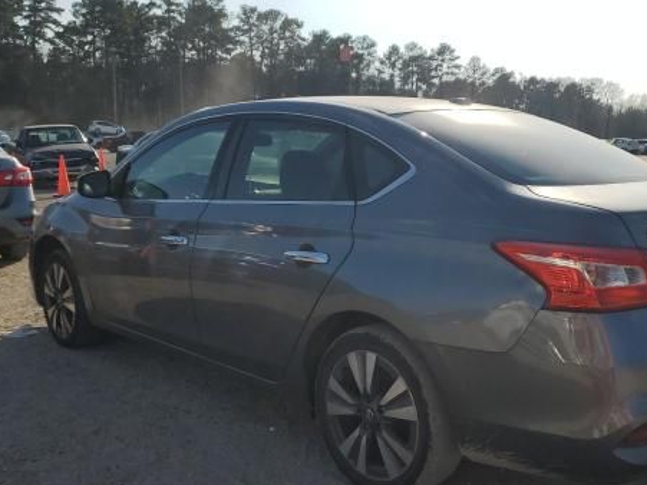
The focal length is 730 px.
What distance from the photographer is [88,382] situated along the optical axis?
14.6 ft

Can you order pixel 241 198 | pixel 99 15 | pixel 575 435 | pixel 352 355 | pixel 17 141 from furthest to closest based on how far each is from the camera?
pixel 99 15 > pixel 17 141 > pixel 241 198 > pixel 352 355 > pixel 575 435

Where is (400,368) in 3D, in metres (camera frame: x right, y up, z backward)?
(0.30, -0.49, -2.86)

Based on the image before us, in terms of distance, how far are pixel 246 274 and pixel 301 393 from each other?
615 millimetres

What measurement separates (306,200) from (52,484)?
165 cm

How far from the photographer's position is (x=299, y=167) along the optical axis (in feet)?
11.3

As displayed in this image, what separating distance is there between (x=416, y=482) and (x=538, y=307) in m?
0.94

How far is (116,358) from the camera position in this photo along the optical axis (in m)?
4.91

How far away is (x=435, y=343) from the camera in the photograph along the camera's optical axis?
2683 millimetres

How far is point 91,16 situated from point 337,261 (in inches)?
3330

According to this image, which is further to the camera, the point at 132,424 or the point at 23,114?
the point at 23,114

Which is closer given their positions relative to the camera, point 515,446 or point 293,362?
point 515,446

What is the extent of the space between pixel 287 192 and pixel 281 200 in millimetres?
43

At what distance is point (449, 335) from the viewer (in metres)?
2.63

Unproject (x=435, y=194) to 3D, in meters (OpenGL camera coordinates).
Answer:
(0.43, 0.19, -2.82)

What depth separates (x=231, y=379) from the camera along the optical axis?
4.48 metres

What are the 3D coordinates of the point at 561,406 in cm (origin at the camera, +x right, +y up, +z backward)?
(81, -56, -242)

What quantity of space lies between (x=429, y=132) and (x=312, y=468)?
1592mm

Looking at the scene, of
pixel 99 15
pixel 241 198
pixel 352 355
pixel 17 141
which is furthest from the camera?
pixel 99 15

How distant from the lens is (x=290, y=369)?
3.34 meters

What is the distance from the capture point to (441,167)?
9.41 feet

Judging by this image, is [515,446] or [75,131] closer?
[515,446]

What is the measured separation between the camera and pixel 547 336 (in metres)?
2.41
